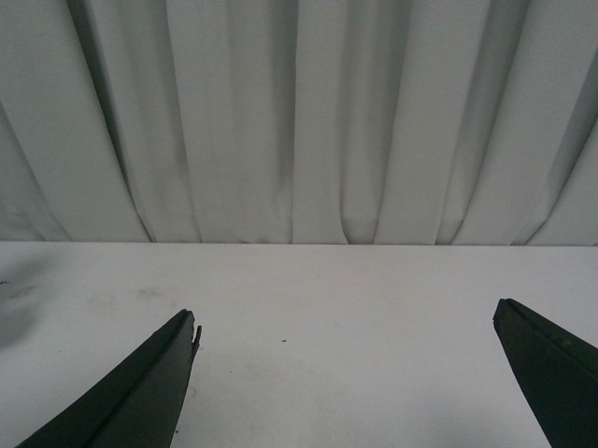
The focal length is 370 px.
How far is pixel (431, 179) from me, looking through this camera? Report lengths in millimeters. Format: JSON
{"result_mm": 509}
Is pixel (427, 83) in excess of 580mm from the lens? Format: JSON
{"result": false}
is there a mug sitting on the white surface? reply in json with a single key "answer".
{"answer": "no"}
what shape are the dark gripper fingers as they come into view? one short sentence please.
they look like long wedges that narrow toward the tips.
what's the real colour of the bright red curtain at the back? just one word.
grey
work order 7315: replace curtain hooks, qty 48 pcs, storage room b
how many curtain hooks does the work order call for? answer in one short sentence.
the work order calls for 48 pcs.
